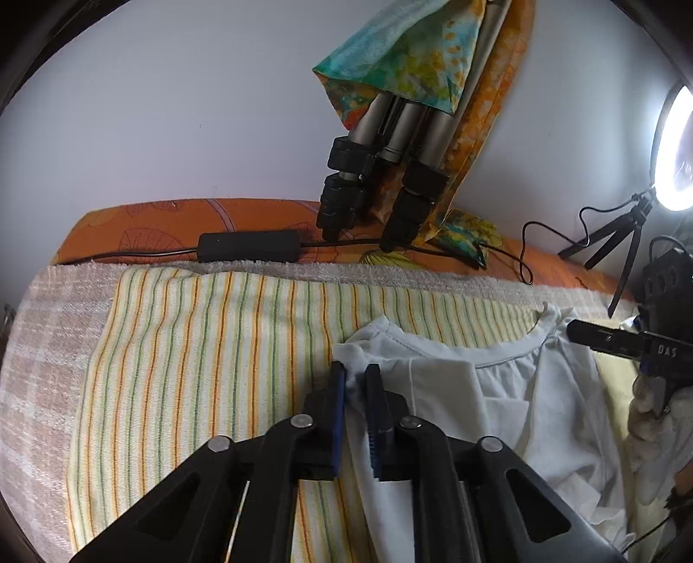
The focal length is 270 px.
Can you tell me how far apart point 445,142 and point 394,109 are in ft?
0.13

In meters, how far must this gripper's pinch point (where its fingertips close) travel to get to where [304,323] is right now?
0.03

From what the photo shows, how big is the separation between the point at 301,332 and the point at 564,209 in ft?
1.18

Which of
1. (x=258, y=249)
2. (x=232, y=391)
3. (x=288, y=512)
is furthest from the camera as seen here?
(x=258, y=249)

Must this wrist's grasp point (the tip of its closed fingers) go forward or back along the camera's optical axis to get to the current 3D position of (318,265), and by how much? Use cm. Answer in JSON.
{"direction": "forward", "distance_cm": 3.5}

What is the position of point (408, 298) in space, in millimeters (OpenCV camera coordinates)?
(37, 0, 164)

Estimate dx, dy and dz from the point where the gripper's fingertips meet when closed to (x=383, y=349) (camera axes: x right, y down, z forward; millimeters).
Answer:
(18, -8, 3)

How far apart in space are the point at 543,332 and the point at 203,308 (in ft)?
0.80

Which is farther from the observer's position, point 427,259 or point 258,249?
point 427,259

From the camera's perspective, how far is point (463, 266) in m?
0.21

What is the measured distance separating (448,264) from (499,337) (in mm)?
72

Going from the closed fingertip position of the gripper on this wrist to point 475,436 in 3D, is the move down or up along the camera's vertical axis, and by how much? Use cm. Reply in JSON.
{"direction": "down", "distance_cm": 3.3}

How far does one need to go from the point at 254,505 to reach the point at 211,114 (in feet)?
0.72

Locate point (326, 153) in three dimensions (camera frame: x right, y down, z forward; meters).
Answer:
(-0.018, -0.114, 0.187)

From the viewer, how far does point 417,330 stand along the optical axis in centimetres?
15.2

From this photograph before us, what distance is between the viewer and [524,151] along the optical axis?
194 millimetres

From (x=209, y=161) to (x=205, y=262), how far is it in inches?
3.73

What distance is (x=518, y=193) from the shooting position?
23.7cm

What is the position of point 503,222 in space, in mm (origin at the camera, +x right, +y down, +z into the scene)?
(185, -89, 269)

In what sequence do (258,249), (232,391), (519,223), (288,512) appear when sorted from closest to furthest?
(288,512) → (232,391) → (258,249) → (519,223)

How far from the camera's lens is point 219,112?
14.1 centimetres

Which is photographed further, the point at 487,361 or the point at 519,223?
the point at 519,223

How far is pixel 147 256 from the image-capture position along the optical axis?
0.14 m

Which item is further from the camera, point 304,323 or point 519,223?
point 519,223

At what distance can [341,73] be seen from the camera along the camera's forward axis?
0.09m

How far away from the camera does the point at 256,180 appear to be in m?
0.20

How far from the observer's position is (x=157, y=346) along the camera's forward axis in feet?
0.34
